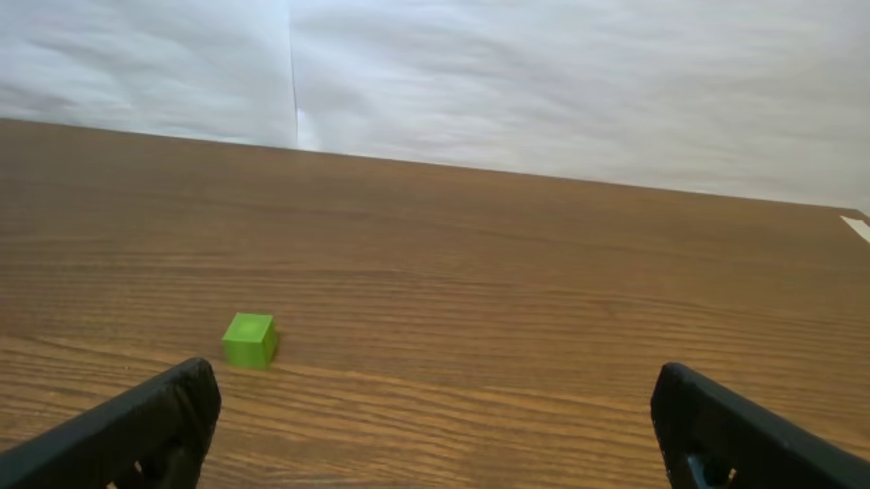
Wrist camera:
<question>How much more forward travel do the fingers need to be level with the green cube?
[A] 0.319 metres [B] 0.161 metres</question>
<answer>[B] 0.161 metres</answer>
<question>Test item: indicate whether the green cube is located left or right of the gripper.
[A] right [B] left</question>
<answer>[B] left</answer>
